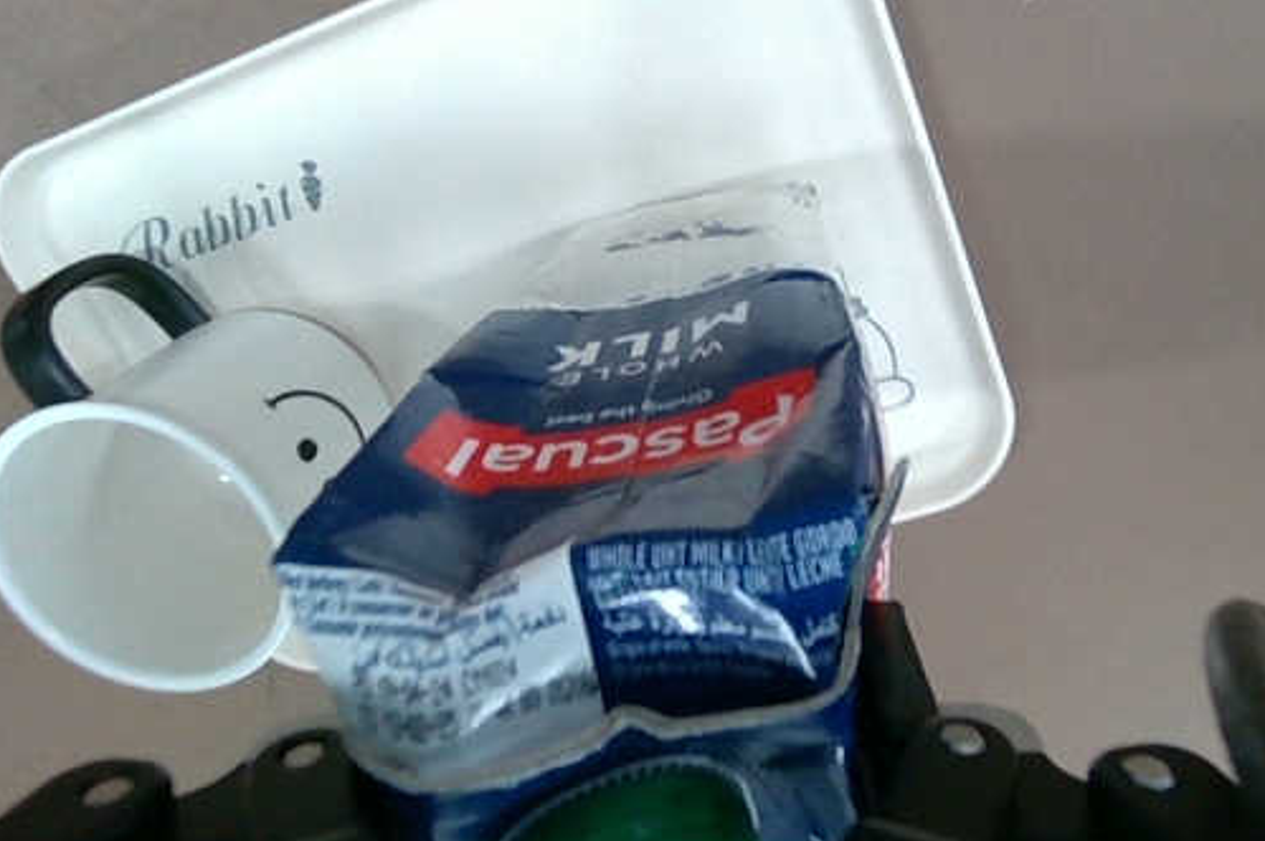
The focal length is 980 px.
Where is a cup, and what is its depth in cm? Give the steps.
Location: (140, 502)
Edge pixels: (99, 673), (211, 318)
Size in pixels = √((211 - 99)² + (673 - 318)²) = 372 px
Actual size ≈ 11.0 cm
Distance = focal length · actual size / size in pixels = 980 · 11.0 / 372 = 29.0 cm
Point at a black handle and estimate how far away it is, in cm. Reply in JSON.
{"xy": [31, 355], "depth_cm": 27.2}
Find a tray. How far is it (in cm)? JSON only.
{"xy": [371, 178], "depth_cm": 31.6}
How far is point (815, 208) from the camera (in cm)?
29.0
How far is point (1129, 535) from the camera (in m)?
0.346
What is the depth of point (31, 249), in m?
0.333
